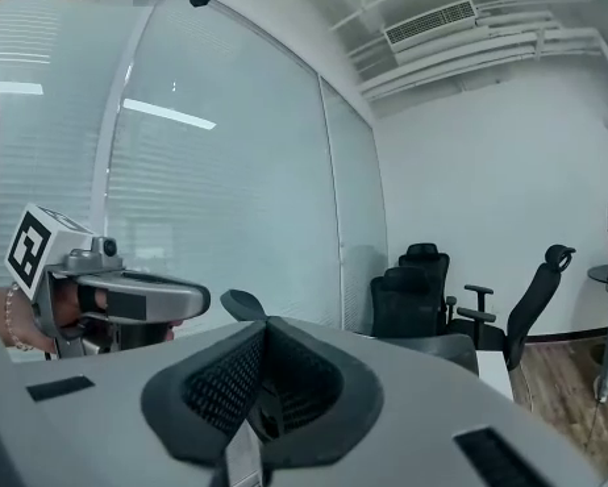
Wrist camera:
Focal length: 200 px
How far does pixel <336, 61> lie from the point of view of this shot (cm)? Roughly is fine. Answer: Roughly 138 centimetres
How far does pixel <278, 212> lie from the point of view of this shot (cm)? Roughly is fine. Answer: Roughly 80 centimetres
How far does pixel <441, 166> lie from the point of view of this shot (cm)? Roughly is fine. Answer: Roughly 184 centimetres
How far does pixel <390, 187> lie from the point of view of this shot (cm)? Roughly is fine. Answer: Roughly 210 centimetres
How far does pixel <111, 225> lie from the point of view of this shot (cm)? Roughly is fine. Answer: Roughly 34 centimetres
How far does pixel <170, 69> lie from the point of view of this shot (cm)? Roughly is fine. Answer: Roughly 40 centimetres
